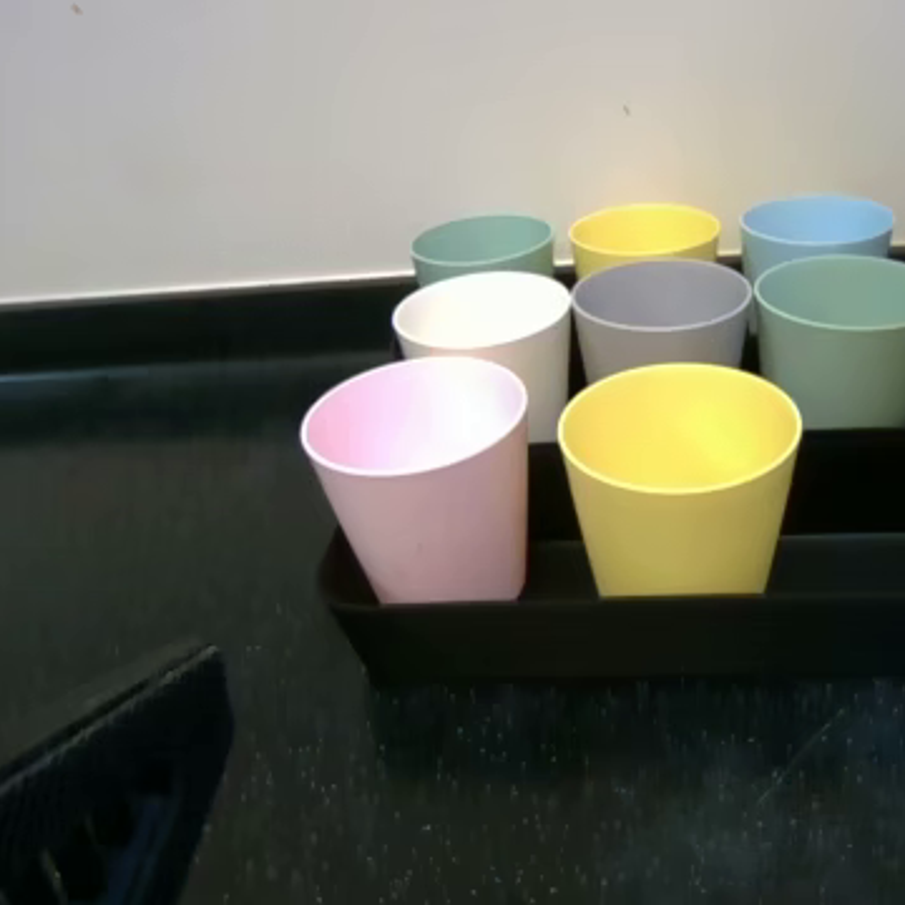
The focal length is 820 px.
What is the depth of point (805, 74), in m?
0.420
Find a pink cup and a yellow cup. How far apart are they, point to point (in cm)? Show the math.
Pink cup: at (416, 443), depth ≈ 29.6 cm
Yellow cup: at (677, 431), depth ≈ 28.8 cm
Difference in the image plane ≈ 9.4 cm
Depth difference = 29.6 - 28.8 = 0.8 cm
Straight-line distance = √(difference in the image plane² + depth difference²) = √(9.4² + 0.8²) = 9.4 cm
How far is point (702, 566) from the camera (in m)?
0.247
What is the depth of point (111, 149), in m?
0.447
